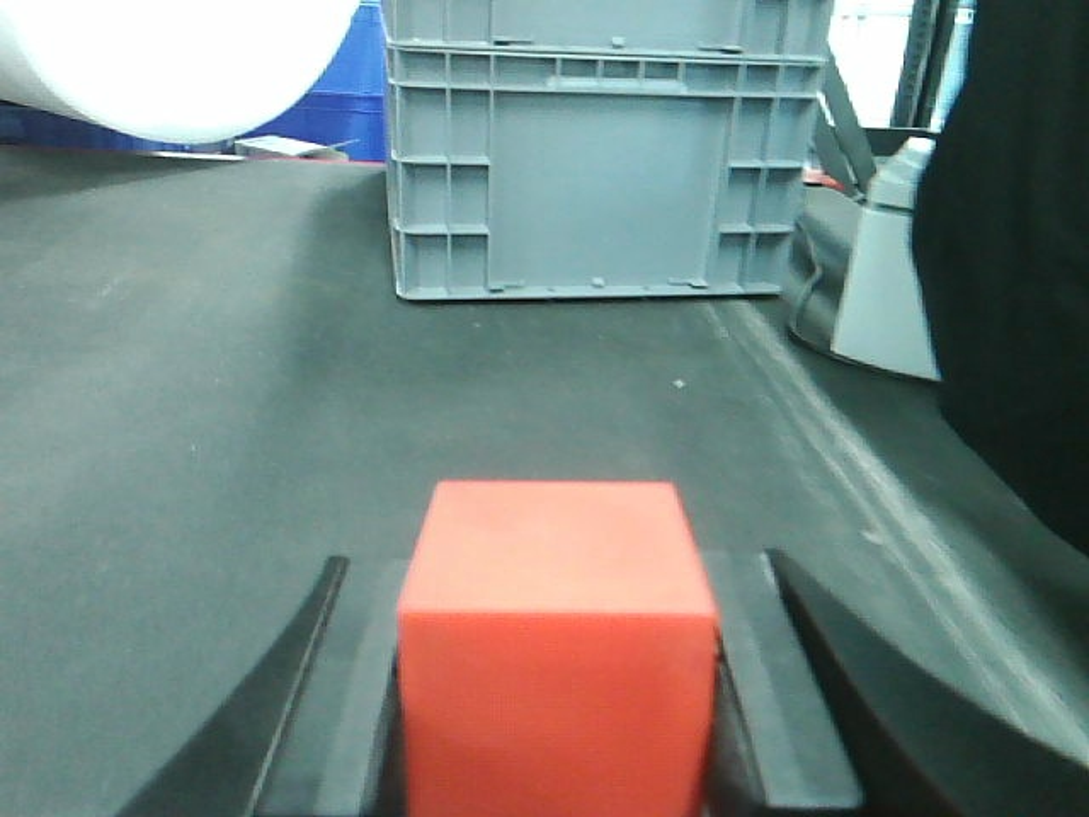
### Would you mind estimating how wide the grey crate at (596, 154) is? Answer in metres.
0.224 m.

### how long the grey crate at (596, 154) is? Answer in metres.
0.395 m.

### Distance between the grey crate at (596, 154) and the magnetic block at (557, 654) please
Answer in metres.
0.754 m.

